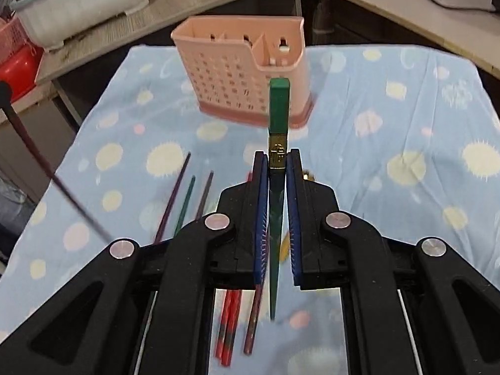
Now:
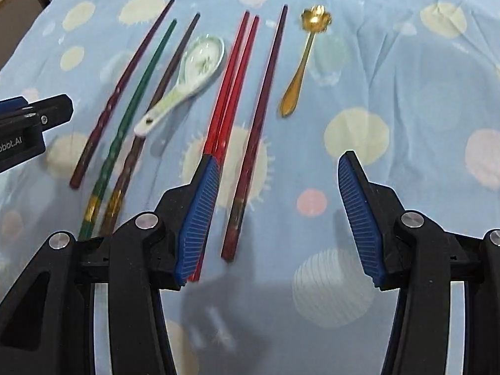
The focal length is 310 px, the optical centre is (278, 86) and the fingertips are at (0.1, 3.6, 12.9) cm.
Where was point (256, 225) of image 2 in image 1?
[265, 334]
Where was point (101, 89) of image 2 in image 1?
[143, 233]
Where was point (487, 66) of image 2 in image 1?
[435, 213]
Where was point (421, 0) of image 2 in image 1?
[390, 151]
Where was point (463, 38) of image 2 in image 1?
[420, 186]
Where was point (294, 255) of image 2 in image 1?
[290, 351]
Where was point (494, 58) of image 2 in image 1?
[445, 201]
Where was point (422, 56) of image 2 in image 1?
[383, 211]
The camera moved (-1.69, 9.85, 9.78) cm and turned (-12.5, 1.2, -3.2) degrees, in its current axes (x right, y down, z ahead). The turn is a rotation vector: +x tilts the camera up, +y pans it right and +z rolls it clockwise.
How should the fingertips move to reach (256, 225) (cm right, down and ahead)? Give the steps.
Match in image 1: (265, 334)
Lens distortion: too large to triangulate
Depth: about 17.6 cm
Right of the camera: about -1.3 cm
Down from the camera: about 8.5 cm
Offset = (right, down, depth) - fingertips = (-1.3, 8.5, 17.6) - (0.1, 3.6, 12.9) = (-1.4, 4.9, 4.7) cm
Between the fingers? no
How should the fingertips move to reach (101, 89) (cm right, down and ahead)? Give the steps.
Match in image 1: (143, 233)
Lens distortion: too large to triangulate
Depth: about 26.1 cm
Right of the camera: about -17.0 cm
Down from the camera: about 0.3 cm
Offset = (right, down, depth) - fingertips = (-17.0, 0.3, 26.1) - (0.1, 3.6, 12.9) = (-17.1, -3.3, 13.2) cm
Between the fingers? no
